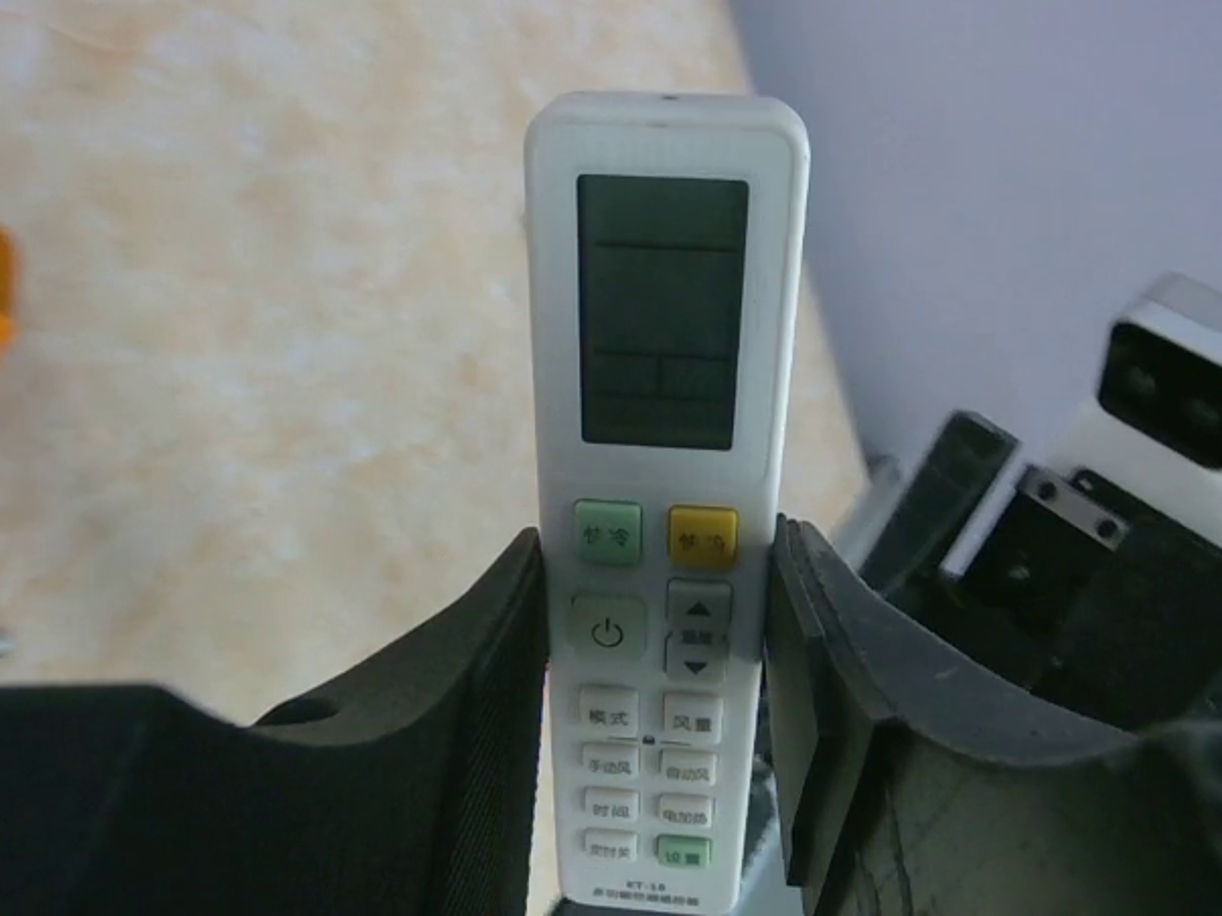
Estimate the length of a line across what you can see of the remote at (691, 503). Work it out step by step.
Physical span ≈ 3.5 cm
Edges: (542, 503), (775, 503)
Apparent span = 775 - 542 = 233 px
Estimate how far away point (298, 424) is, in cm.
38.2
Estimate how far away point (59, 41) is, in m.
0.32
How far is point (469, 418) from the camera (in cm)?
46.1
